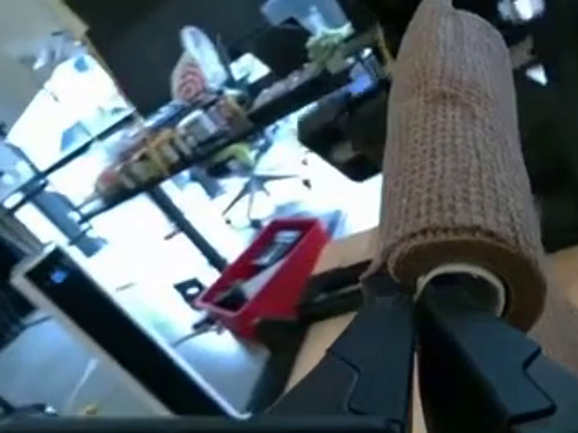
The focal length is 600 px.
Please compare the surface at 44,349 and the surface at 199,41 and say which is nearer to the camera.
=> surface at 199,41
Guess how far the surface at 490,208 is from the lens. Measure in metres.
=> 0.10
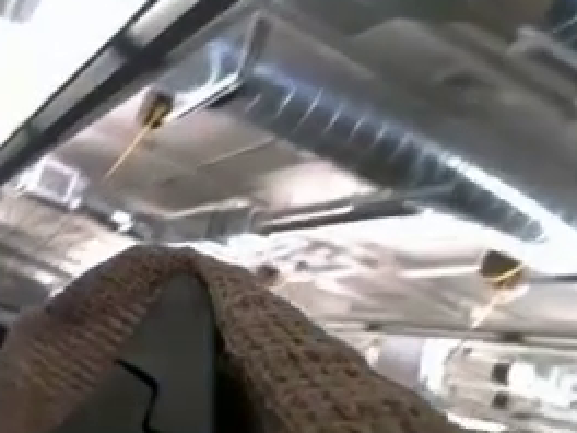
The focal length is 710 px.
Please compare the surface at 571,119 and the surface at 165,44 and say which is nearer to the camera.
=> surface at 165,44
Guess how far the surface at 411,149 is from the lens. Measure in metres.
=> 3.24
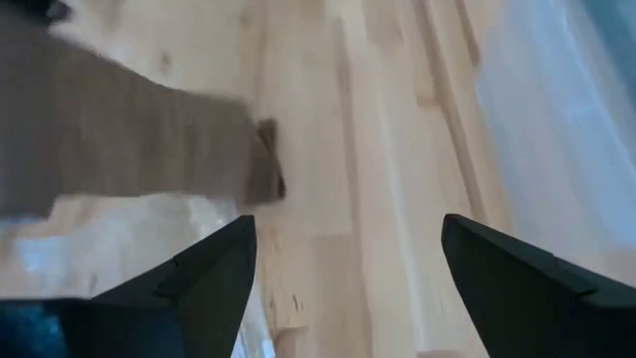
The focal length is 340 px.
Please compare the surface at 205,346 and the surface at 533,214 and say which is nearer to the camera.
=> surface at 205,346
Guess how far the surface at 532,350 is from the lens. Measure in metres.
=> 0.07
